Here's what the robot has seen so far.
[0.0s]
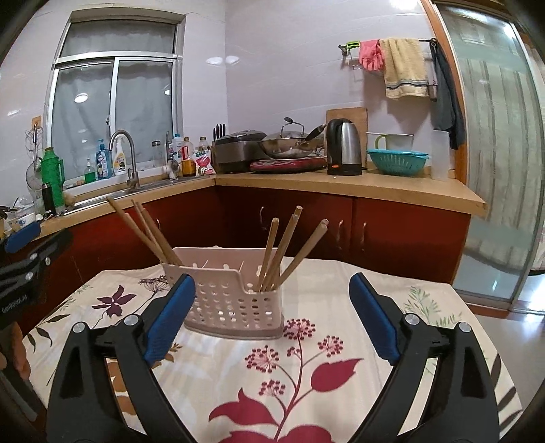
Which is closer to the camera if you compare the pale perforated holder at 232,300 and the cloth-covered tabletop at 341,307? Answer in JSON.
{"value": "pale perforated holder"}
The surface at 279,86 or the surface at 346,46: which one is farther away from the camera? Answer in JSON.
{"value": "surface at 279,86"}
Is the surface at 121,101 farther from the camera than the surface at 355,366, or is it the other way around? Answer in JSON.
{"value": "surface at 121,101"}
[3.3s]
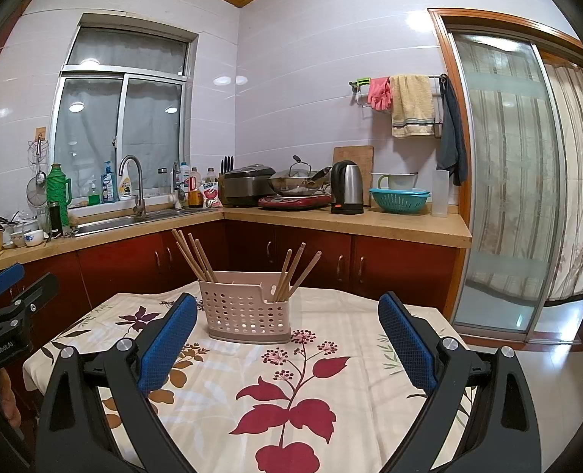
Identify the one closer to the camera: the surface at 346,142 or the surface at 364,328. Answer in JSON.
{"value": "surface at 364,328"}
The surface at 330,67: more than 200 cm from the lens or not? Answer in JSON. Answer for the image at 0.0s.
{"value": false}
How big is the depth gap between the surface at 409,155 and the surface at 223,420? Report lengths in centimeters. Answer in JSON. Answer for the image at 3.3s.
{"value_cm": 84.9}
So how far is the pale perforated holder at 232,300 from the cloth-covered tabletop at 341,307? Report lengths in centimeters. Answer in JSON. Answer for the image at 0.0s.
{"value_cm": 22.1}
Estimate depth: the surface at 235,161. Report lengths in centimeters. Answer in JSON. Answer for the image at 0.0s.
{"value_cm": 113.2}
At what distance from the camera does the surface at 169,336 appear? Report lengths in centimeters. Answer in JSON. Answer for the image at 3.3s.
{"value_cm": 8.3}
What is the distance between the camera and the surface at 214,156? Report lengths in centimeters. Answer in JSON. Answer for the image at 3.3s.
{"value_cm": 176.2}
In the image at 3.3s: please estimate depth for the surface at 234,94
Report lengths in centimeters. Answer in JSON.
{"value_cm": 178.9}
